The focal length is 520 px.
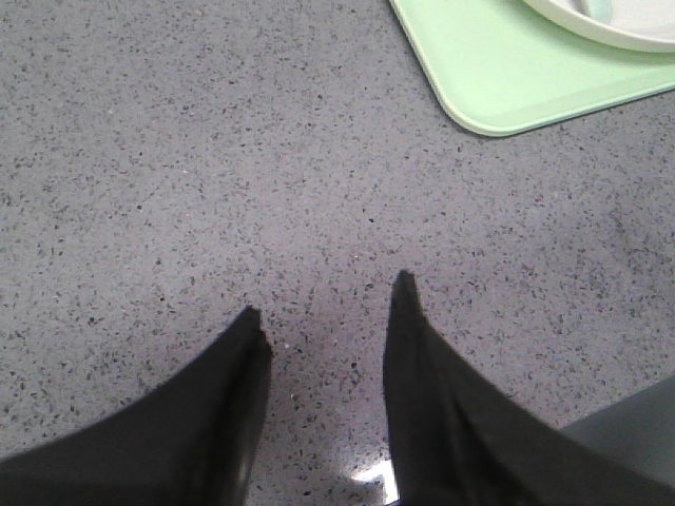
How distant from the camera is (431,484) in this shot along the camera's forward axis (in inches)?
3.36

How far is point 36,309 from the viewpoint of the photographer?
25.0cm

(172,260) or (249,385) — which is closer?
(249,385)

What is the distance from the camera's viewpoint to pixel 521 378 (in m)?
0.259

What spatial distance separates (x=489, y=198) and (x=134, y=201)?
19.7 cm

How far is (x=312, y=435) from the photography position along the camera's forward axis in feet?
0.788

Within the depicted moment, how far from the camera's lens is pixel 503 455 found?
66 mm

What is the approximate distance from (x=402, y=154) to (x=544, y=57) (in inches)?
4.84

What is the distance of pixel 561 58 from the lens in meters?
0.340

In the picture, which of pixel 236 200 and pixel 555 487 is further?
pixel 236 200

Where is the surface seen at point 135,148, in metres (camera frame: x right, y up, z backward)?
(-0.113, 0.045, -0.290)

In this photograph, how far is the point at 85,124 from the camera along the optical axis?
0.958 ft

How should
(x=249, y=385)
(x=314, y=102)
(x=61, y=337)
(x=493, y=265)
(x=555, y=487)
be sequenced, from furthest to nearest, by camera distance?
(x=314, y=102), (x=493, y=265), (x=61, y=337), (x=249, y=385), (x=555, y=487)

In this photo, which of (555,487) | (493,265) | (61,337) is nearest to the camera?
(555,487)

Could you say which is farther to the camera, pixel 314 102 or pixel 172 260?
pixel 314 102

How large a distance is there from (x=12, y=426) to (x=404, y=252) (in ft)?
0.661

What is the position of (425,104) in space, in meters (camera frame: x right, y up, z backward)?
(0.054, 0.077, -0.321)

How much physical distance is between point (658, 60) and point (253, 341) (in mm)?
363

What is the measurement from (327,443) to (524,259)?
0.466 feet

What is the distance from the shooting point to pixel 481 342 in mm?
265

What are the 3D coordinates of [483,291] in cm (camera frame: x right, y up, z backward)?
(7.7, -3.3, -27.5)

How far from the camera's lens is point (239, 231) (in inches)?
10.89

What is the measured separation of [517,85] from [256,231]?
188 millimetres
